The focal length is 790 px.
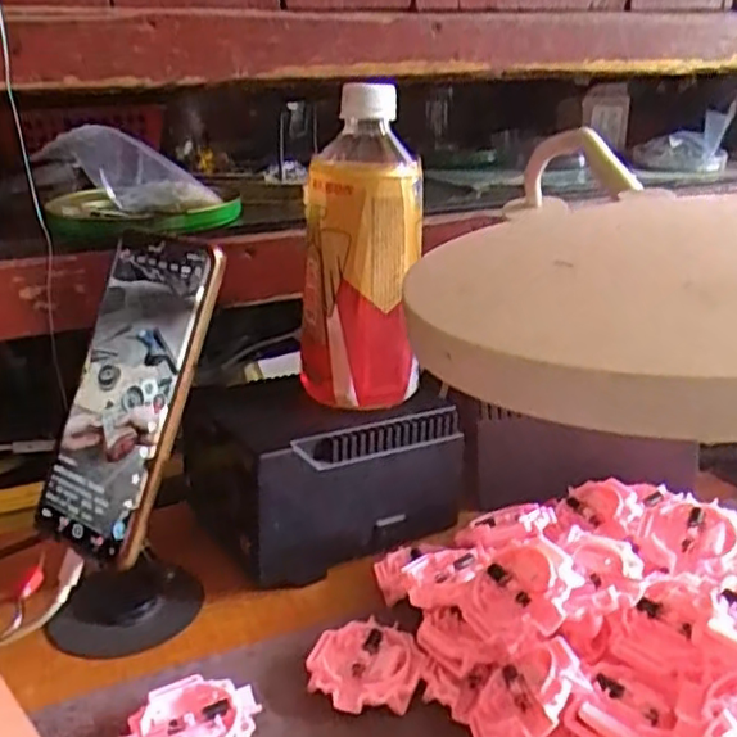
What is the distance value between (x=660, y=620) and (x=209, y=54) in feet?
1.462

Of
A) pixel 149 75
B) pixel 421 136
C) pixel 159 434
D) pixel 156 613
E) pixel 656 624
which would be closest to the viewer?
pixel 656 624

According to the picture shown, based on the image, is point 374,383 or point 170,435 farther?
point 374,383

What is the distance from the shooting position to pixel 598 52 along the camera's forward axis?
0.617 m

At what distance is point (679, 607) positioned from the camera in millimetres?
340

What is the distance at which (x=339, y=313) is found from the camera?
0.460 m

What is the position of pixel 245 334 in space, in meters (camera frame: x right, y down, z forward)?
(-0.110, -0.031, 0.711)

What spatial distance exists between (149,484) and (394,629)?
0.462 feet

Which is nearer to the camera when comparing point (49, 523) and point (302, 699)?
point (302, 699)

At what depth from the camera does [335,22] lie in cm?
54.5

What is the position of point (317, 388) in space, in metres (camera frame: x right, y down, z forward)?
(-0.032, 0.012, 0.496)

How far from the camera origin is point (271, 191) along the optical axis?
1.989 feet

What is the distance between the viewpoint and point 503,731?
12.12 inches

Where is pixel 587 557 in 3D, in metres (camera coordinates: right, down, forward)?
(0.103, 0.089, 0.372)

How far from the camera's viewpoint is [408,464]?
1.550ft

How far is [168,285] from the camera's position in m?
0.397

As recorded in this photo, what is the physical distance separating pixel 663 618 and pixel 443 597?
3.95 inches

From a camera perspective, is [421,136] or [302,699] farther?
[421,136]

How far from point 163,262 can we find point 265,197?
22.1 centimetres

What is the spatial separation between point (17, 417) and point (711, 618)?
21.54 inches

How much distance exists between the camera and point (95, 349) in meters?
0.417

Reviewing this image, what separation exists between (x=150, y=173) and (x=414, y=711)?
0.400m

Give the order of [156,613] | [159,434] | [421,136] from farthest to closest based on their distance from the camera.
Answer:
[421,136] > [156,613] > [159,434]
